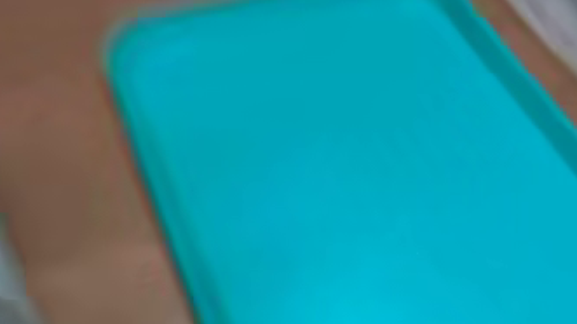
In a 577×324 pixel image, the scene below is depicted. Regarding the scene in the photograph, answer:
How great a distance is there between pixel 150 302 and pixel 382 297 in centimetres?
13.9

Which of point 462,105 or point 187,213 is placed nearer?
point 187,213

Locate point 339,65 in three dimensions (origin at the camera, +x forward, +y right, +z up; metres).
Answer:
(0.454, 0.040, 0.075)

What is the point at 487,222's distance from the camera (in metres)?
0.377

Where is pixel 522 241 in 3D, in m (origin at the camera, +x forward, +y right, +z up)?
(0.369, 0.156, -0.053)

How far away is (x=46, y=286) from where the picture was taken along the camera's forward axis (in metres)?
0.333

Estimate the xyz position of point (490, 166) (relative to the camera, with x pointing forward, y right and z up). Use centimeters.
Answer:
(40.4, 14.5, -0.3)

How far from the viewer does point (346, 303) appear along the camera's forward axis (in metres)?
0.335

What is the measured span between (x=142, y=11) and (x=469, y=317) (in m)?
0.348

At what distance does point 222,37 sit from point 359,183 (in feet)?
0.551

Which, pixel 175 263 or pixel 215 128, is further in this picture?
pixel 215 128

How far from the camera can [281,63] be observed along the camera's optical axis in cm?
45.0

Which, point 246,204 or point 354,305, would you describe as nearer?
point 354,305

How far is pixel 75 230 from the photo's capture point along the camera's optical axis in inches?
14.02

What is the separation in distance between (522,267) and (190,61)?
0.922ft

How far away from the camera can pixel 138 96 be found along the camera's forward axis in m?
0.419

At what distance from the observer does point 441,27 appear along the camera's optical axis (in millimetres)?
491

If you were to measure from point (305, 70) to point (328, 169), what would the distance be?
3.71 inches

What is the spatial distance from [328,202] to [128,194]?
5.19 inches

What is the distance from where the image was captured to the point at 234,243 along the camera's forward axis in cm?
35.6

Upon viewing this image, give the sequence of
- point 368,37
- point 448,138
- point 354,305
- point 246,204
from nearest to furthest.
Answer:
point 354,305
point 246,204
point 448,138
point 368,37

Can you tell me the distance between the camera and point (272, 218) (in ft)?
1.208

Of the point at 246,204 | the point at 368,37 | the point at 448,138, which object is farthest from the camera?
the point at 368,37
